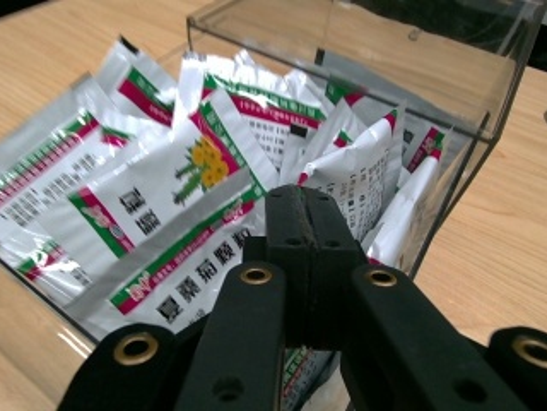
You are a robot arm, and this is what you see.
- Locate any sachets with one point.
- x=187, y=184
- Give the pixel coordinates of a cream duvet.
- not found
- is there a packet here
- yes
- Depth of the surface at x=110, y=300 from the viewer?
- 11.3 cm
